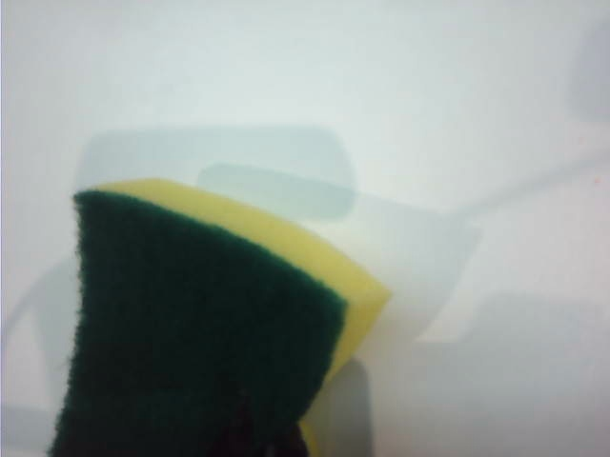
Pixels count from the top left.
Input: How far away does the surface at x=303, y=157 sit from the point where this was shot?
(A) 12.3 centimetres
(B) 7.3 centimetres
(C) 20.5 centimetres
(D) 4.4 centimetres
Output: A
Input: 30 centimetres — is the surface at x=10, y=160 closer than that to the camera?
(A) Yes
(B) No
Output: A
Input: I need the actual distance from the surface at x=10, y=160 to the surface at x=376, y=355, not the on-screen one.
(A) 7.1 centimetres
(B) 13.8 centimetres
(C) 3.6 centimetres
Output: B
Input: Calculate the distance from the surface at x=303, y=157 to the surface at x=95, y=154.
(A) 7.0 centimetres
(B) 1.8 centimetres
(C) 2.8 centimetres
(D) 4.4 centimetres
Output: A
Input: Along the viewing direction, how far away is the surface at x=499, y=338?
(A) 6.4 centimetres
(B) 11.1 centimetres
Output: B
Input: Length of the straight line joining the surface at x=499, y=338 and the surface at x=439, y=29?
(A) 8.1 centimetres
(B) 26.3 centimetres
(C) 17.7 centimetres
(D) 12.0 centimetres
Output: A
